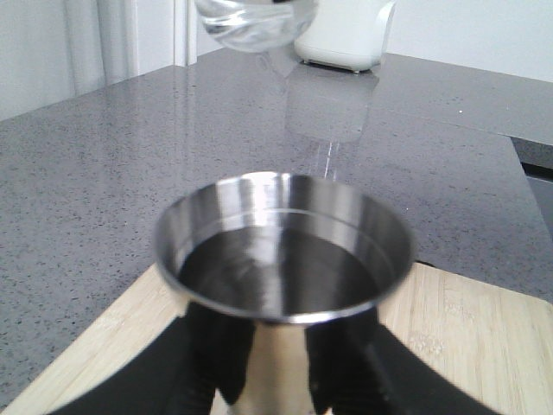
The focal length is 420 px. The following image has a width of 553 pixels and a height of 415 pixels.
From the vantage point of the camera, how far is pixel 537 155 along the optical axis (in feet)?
2.413

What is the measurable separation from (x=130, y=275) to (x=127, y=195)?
0.117 metres

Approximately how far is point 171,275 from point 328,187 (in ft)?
0.132

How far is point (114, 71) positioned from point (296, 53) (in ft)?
1.518

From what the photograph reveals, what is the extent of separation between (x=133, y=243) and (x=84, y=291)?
6.1cm

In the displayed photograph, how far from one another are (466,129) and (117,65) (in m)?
0.594

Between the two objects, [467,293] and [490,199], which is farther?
[490,199]

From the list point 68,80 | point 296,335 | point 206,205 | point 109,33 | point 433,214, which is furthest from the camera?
point 109,33

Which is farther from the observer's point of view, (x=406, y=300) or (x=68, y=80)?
(x=68, y=80)

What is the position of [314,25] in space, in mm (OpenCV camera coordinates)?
(83, -368, 958)

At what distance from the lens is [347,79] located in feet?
3.106

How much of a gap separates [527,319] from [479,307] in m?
0.033

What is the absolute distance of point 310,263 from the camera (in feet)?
0.324

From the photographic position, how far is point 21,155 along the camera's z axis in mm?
450

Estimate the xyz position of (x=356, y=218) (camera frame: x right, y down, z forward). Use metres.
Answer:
(0.017, 0.006, 0.093)

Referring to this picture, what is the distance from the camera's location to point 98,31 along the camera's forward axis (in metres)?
0.636

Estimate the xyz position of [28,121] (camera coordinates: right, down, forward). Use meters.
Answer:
(-0.304, -0.084, 0.524)

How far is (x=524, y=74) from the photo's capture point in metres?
1.228

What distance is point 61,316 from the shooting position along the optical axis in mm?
273

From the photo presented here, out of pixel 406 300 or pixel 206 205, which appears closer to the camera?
pixel 206 205

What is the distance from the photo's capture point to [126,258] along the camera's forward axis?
329 mm

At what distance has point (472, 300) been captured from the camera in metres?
0.314

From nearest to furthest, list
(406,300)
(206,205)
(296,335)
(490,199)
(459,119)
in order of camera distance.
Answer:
(296,335)
(206,205)
(406,300)
(490,199)
(459,119)
